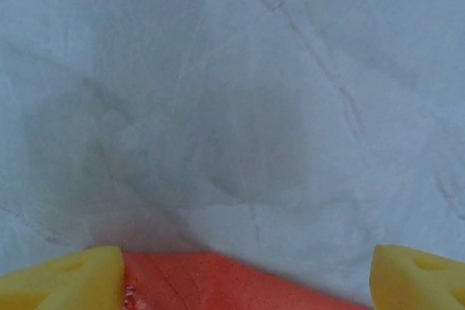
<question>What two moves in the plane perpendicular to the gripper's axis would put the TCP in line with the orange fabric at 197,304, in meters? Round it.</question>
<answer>left: 0.01 m, down: 0.02 m</answer>
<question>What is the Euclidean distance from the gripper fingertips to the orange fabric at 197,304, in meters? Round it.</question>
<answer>0.03 m</answer>
